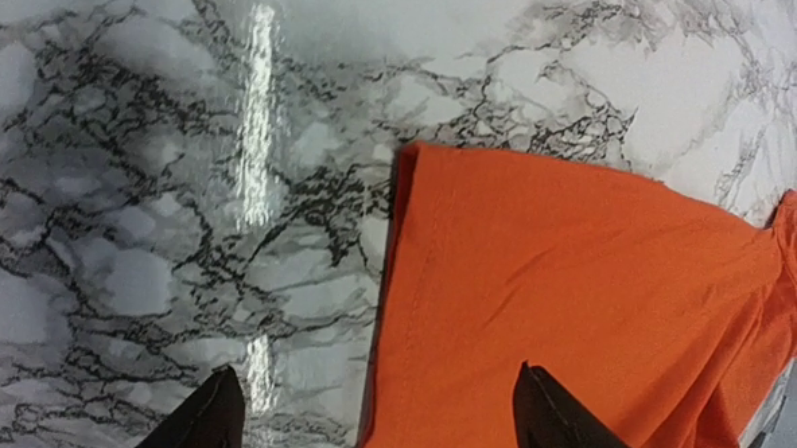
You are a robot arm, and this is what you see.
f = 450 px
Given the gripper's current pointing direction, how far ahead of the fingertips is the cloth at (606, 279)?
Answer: It's 9.2 cm.
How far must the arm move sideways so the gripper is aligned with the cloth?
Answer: Around 11.1 cm right.
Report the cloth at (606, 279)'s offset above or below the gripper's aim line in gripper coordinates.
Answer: You'd move 4.7 cm down.
